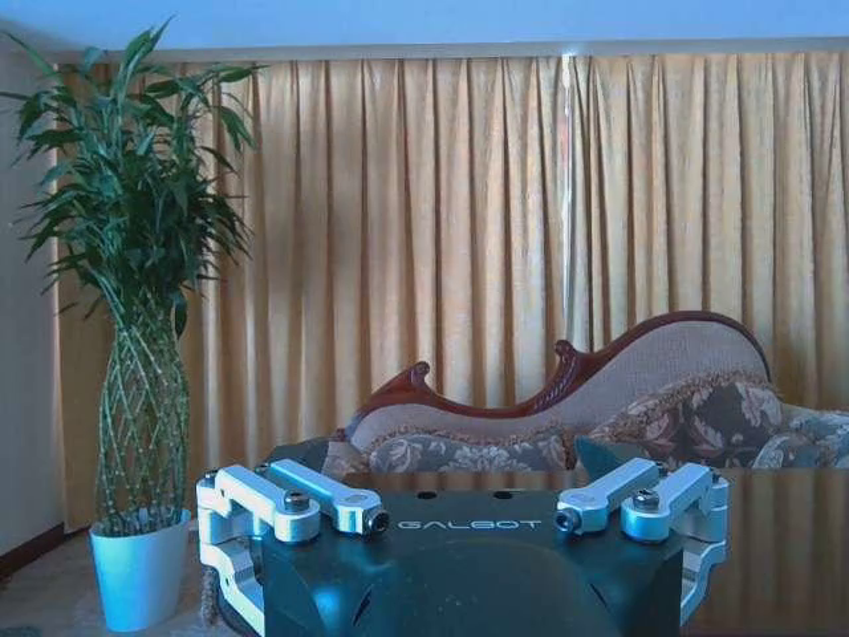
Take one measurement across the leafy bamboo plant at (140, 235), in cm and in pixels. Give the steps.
Real span ≈ 170.0 cm
Edges: (126, 48), (162, 527)
Span in the image = √((162 - 126)² + (527 - 48)²) = 480 px
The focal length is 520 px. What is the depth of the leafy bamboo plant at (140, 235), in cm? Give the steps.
Distance from the camera = focal length × real span / span in the image = 520 × 170.0 / 480 = 184.2 cm
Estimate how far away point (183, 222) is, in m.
1.86
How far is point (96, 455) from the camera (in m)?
2.61
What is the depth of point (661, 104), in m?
2.60
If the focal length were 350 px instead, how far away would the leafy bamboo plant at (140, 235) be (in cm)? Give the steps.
Distance from the camera = focal length × real span / span in the image = 350 × 170.0 / 480 = 124.0 cm
